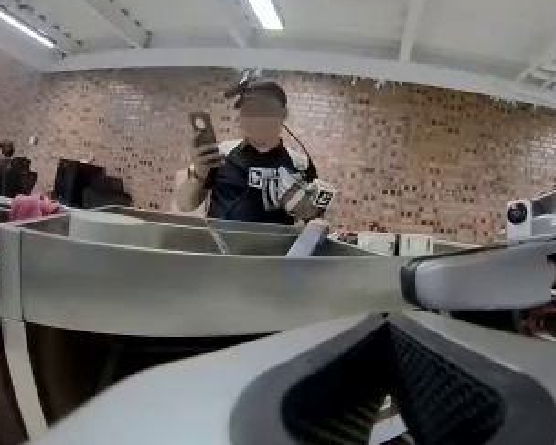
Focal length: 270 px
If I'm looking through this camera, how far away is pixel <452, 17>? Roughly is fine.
1.5 m
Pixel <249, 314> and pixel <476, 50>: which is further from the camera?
pixel <476, 50>
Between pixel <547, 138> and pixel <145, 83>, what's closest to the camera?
pixel <547, 138>
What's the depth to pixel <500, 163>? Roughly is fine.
2.0 m
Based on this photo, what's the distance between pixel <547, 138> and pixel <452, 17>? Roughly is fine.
1.7 m
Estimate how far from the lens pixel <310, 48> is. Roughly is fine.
2.4 m
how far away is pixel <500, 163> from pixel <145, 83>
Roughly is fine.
3.8 m
